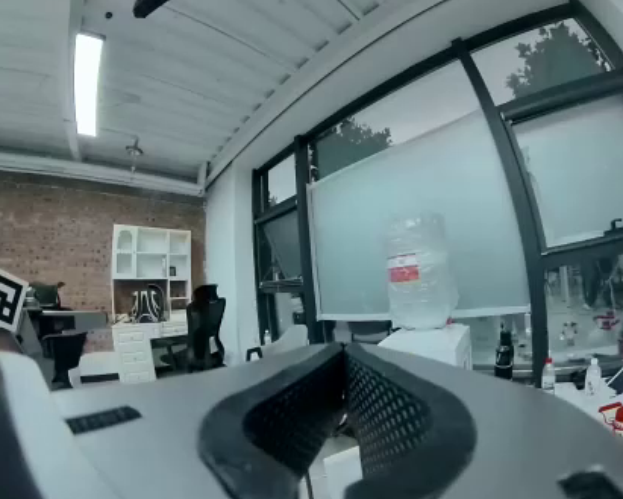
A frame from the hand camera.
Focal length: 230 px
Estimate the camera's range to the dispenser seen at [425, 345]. 0.69 metres or so.
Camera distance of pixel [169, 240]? Roughly 2.86 metres.
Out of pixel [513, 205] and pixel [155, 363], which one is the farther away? My answer is pixel [155, 363].
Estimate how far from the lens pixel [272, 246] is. Maybe 2.67 metres.
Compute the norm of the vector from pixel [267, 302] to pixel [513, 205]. I'd say 2.55 metres.
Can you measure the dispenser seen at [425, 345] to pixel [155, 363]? Straight line: 2.82 metres.
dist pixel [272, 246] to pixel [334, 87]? Straight line: 1.78 metres.
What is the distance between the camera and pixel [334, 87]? It's roughly 1.59 metres from the lens.
